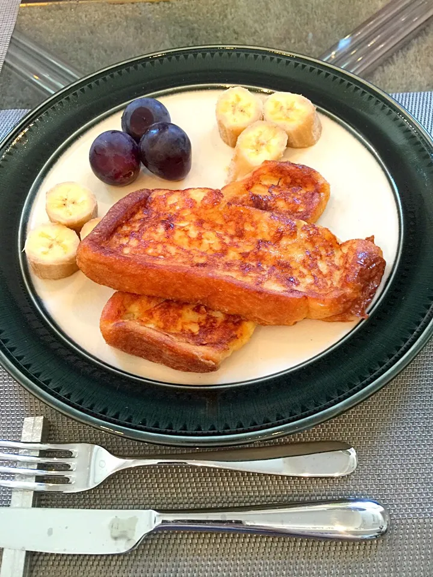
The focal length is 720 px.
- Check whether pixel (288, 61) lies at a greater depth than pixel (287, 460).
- Yes
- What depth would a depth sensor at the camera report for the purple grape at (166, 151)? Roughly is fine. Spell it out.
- Sixteen inches
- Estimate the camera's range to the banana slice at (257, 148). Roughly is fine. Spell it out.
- Sixteen inches
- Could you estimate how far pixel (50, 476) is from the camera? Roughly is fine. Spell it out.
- Thirteen inches
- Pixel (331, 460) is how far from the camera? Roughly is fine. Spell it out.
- Thirteen inches
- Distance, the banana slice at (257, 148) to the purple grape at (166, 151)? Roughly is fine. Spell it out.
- Two inches
